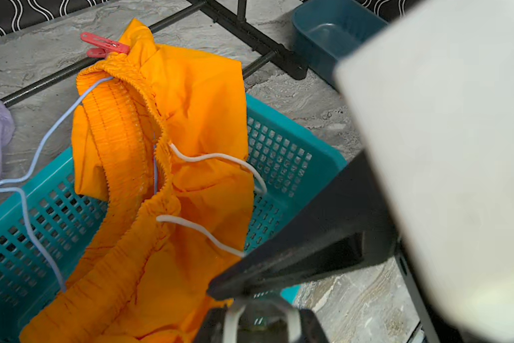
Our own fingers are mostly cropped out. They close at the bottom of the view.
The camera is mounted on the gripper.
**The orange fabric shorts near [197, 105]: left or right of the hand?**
left

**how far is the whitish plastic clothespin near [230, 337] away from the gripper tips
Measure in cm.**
1.3

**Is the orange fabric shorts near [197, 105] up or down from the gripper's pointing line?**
down

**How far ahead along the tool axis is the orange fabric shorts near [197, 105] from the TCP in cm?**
30.3

